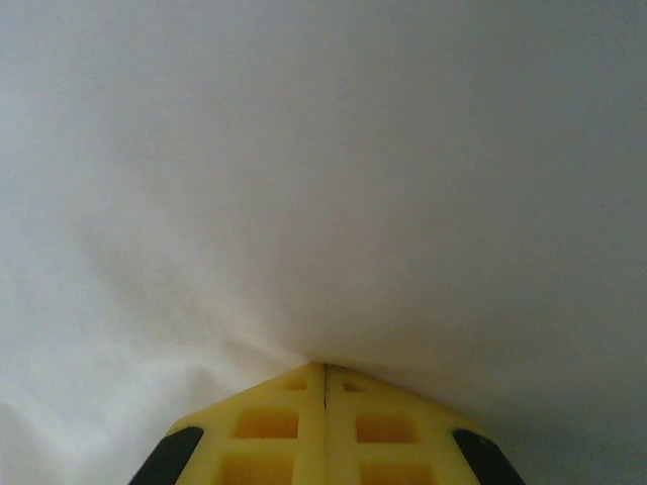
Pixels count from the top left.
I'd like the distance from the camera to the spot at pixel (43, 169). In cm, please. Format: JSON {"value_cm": 9.3}
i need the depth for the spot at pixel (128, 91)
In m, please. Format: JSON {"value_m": 0.074}
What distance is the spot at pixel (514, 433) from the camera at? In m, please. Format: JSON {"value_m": 0.081}
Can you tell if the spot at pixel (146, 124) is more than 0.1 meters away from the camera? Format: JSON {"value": false}
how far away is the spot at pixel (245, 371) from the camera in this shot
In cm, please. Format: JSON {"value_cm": 10.4}
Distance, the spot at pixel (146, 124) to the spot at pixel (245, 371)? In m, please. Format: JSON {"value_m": 0.065}
